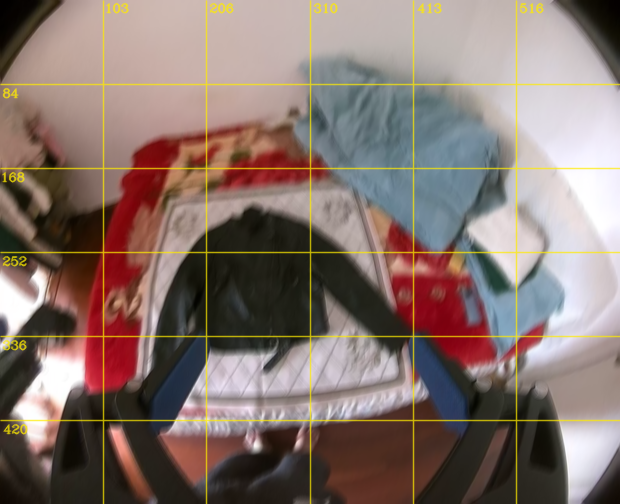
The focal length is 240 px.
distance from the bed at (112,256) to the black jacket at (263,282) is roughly 27.0 inches
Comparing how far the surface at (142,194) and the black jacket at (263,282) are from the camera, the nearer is the black jacket at (263,282).
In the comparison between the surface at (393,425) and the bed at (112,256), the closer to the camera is the bed at (112,256).
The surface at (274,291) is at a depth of 28.6 inches.
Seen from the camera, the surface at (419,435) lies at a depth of 33.3 inches.
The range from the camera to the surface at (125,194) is 35.5 inches.
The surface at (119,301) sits 26.1 inches from the camera.
